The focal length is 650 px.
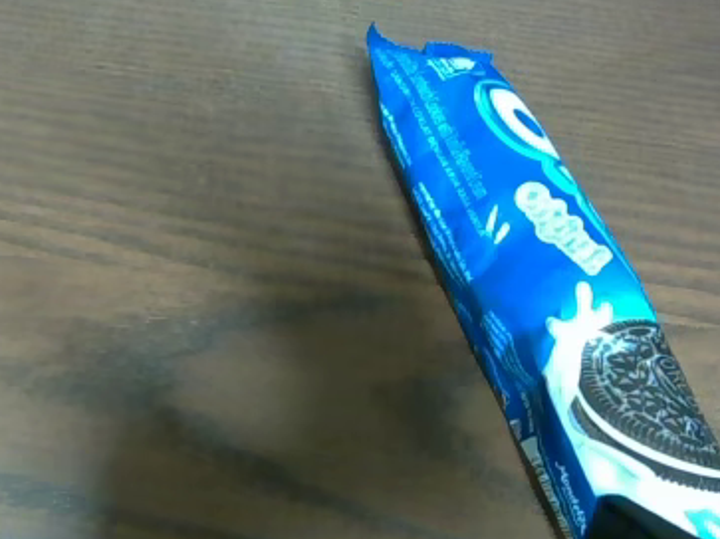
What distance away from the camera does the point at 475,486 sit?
0.19m

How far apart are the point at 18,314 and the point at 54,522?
6.5 centimetres

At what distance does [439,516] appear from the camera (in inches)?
7.32

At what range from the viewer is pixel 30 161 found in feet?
0.69

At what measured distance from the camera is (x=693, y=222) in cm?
24.1

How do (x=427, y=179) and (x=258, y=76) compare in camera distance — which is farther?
(x=258, y=76)

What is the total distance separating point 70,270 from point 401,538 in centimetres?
13.1

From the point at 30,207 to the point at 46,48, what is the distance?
0.222ft

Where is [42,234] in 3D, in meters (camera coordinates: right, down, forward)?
(-0.104, -0.012, 0.202)

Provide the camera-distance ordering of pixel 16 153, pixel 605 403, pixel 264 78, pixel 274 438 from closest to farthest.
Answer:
pixel 605 403 → pixel 274 438 → pixel 16 153 → pixel 264 78

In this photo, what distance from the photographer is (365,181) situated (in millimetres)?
228

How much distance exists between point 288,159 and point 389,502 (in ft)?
0.39

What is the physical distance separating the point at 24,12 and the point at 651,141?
0.24 meters

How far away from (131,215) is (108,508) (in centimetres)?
9.4

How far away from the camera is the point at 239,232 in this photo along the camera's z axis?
213mm

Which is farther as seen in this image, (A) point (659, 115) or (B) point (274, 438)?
(A) point (659, 115)

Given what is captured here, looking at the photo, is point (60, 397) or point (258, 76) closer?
point (60, 397)

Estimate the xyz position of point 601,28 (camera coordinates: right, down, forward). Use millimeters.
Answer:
(95, -95, 273)

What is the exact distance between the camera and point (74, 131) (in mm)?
219

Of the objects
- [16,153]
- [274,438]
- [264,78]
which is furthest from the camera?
[264,78]

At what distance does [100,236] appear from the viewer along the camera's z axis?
204 mm

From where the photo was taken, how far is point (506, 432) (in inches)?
7.85

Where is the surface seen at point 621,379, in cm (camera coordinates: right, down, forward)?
(6.4, 2.8, 16.7)
